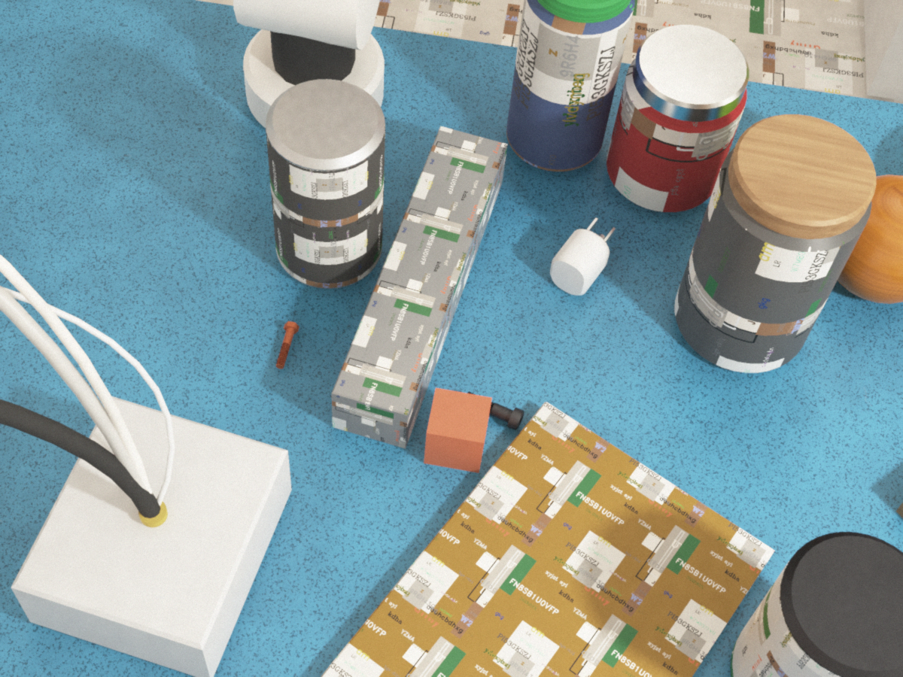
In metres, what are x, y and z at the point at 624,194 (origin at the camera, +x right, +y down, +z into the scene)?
(0.112, -0.093, 0.883)

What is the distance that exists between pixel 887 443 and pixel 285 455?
35.4 centimetres

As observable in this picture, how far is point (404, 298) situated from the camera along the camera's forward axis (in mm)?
790

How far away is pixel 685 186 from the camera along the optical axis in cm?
85.9

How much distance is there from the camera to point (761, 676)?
2.206 feet

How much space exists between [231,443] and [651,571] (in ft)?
0.78

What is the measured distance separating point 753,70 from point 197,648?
163.5 centimetres

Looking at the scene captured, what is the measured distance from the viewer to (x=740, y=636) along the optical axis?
0.71 m

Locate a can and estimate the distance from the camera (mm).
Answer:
(326, 181), 747 mm

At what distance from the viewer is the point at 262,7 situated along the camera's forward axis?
2.680 ft

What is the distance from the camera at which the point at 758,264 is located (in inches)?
28.81

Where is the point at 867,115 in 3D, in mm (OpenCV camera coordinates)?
(287, -154, 943)

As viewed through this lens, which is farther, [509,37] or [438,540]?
[509,37]

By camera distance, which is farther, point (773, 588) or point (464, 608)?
point (464, 608)

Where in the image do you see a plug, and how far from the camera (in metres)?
(580, 260), 0.823 metres

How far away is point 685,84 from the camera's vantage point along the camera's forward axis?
0.81m

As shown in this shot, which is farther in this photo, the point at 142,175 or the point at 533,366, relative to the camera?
the point at 142,175

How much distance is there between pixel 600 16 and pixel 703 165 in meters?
0.12

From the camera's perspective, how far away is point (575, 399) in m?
0.81
